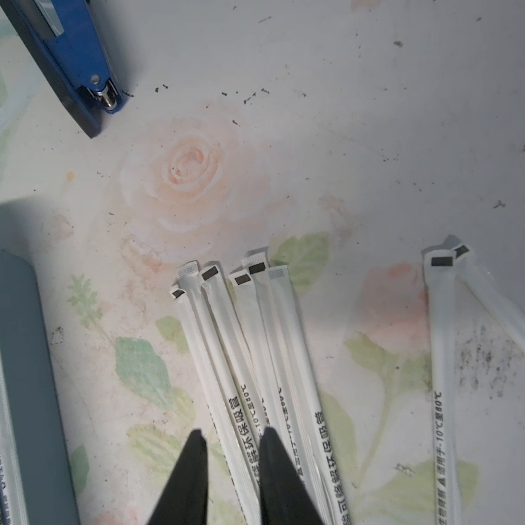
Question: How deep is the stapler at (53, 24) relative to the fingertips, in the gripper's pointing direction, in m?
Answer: roughly 0.178m

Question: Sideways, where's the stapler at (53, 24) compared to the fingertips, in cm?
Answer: left by 11.5cm

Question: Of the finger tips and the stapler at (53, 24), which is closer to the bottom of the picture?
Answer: the finger tips

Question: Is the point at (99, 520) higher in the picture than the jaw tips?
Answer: no

